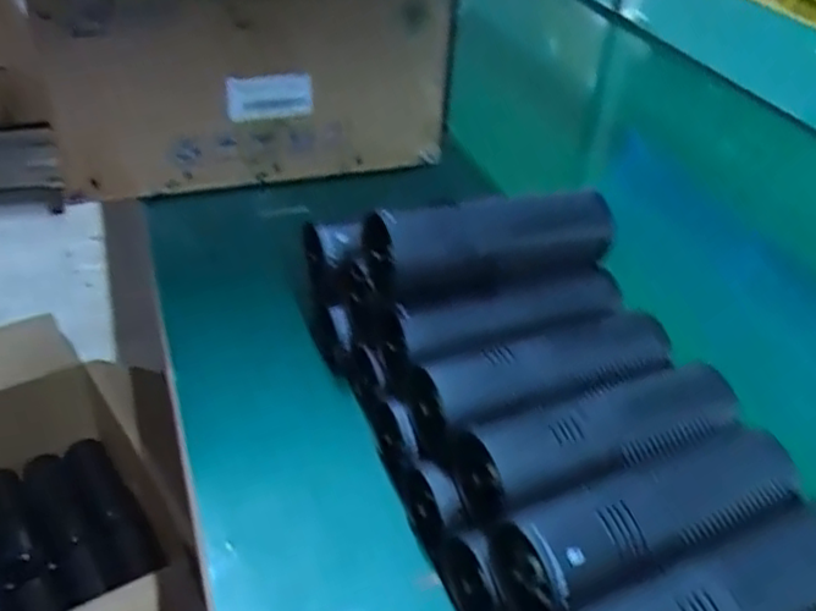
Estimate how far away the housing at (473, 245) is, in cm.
52.1
